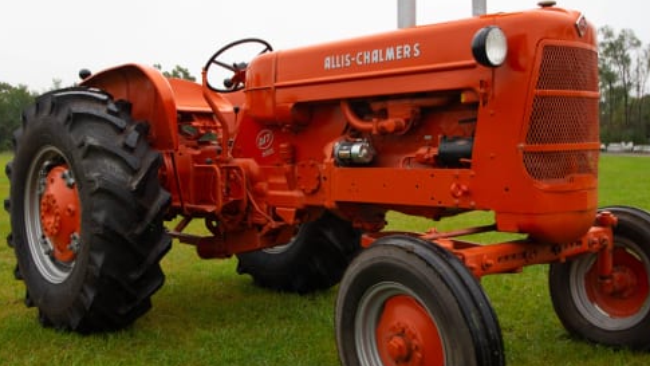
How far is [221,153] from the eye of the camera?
184 inches

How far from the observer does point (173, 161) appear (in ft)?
15.2

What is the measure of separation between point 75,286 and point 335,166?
1752 mm

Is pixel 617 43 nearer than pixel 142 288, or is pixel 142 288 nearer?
pixel 142 288

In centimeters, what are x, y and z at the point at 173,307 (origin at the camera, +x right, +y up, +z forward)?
(-113, -93, 511)

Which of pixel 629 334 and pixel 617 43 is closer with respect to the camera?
pixel 629 334

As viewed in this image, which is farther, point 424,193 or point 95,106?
point 95,106

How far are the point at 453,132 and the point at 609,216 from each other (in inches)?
42.4

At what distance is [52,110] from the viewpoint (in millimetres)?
4575

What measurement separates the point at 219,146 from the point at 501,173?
232 cm

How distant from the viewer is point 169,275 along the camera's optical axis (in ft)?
20.9

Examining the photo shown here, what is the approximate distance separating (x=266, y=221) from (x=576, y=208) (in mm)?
1955

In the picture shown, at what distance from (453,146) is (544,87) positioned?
1.63 feet

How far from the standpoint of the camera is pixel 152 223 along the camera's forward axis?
4.08m

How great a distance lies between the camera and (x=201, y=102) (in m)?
5.42

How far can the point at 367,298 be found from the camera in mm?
3115

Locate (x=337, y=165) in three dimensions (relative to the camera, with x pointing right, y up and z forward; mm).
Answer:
(65, 95, 3801)

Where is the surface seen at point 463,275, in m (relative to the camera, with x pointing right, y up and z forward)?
(0.54, -0.37, 2.74)

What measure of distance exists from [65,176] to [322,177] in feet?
5.89

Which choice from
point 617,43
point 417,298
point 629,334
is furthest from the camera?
point 617,43

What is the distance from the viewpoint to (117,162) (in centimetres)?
410

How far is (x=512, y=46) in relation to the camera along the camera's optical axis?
304cm

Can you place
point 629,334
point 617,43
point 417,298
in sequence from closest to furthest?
point 417,298, point 629,334, point 617,43
